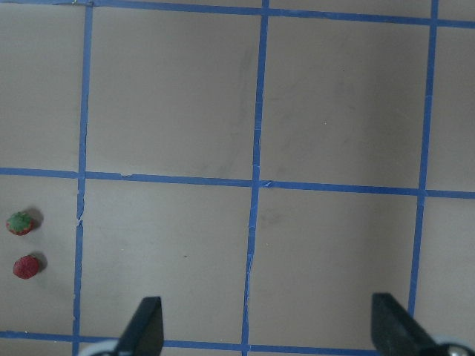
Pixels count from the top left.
Input: Align with the small red strawberry near [27, 266]: left or right?
Output: Left.
Input: How far in front of the end effector tip, along its axis, is the small red strawberry near [27, 266]?
Output: About 11.7 inches.
